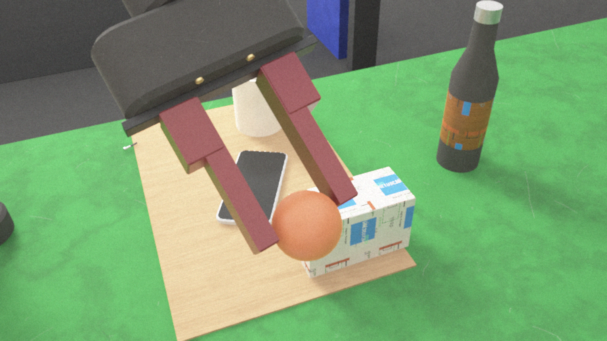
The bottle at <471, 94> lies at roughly 67.0 cm from the camera.
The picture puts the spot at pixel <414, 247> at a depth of 64.1 cm.
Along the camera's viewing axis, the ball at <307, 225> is 29.8 cm out.
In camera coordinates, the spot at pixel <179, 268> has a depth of 61.7 cm.
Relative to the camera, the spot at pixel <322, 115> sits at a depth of 86.9 cm.
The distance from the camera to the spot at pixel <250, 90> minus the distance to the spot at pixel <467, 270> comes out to 15.6 cm.
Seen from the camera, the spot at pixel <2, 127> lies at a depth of 219.6 cm.
